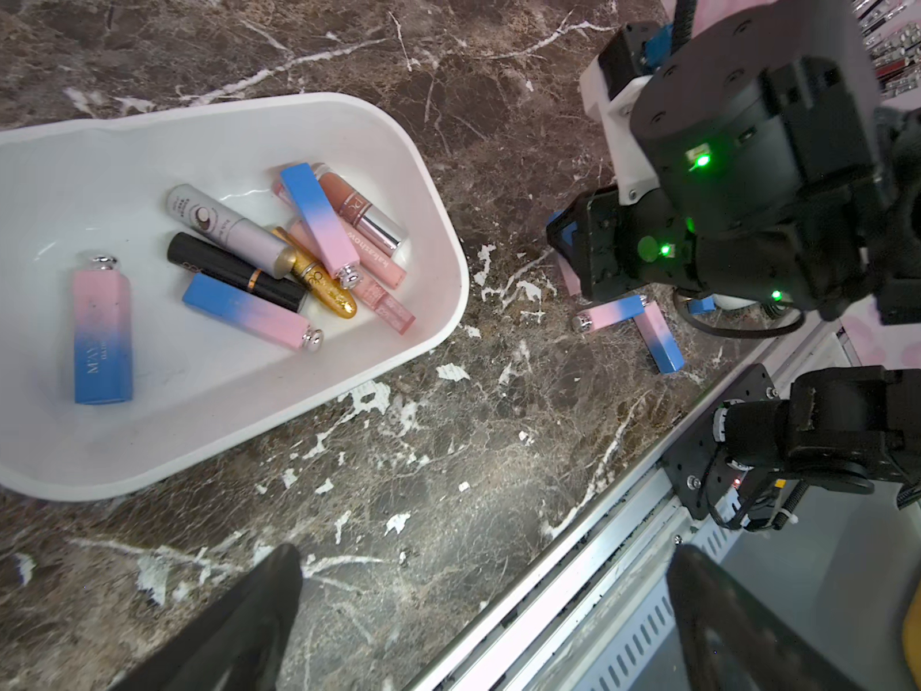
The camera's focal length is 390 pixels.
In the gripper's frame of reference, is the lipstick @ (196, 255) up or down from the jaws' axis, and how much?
Move the gripper 1.1 in up.
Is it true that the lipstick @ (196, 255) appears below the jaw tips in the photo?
No.
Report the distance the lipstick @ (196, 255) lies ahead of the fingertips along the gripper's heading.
Close to 6.8 in.
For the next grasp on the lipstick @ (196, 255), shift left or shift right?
Left for the lipstick @ (196, 255).
